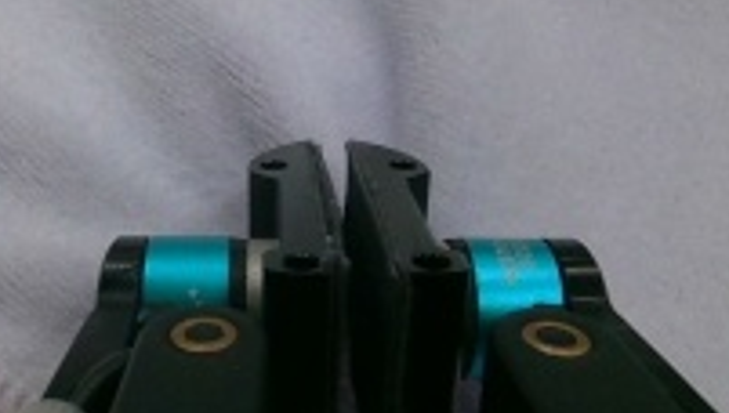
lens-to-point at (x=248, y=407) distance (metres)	0.061
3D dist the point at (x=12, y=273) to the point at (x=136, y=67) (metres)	0.039
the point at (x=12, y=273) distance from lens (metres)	0.088
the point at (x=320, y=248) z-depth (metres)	0.081
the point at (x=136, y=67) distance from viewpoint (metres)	0.113
